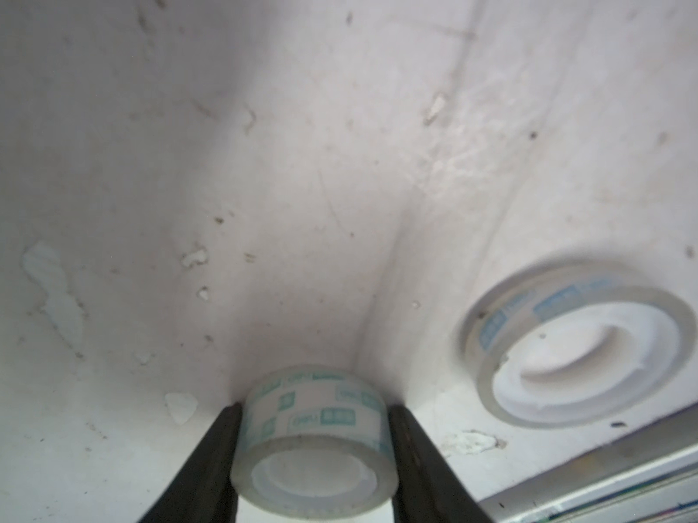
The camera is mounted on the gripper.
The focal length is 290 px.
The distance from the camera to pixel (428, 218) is 6 cm.
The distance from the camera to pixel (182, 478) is 6 cm.
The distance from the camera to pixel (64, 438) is 10 cm.
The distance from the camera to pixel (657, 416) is 10 cm.
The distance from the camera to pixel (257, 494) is 8 cm.
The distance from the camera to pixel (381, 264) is 7 cm.
